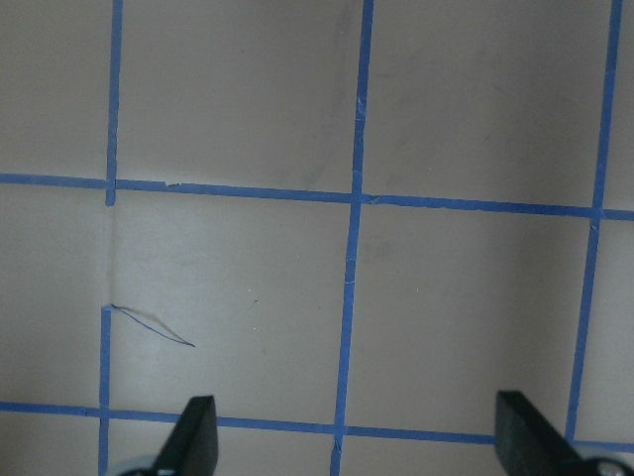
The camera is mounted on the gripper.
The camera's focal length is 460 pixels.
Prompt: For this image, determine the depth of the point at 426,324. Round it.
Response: 0.47m

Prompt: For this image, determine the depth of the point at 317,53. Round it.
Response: 0.44m

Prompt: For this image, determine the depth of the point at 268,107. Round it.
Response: 0.45m

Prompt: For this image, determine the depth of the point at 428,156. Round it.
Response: 0.45m

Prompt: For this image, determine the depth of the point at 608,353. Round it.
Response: 0.47m

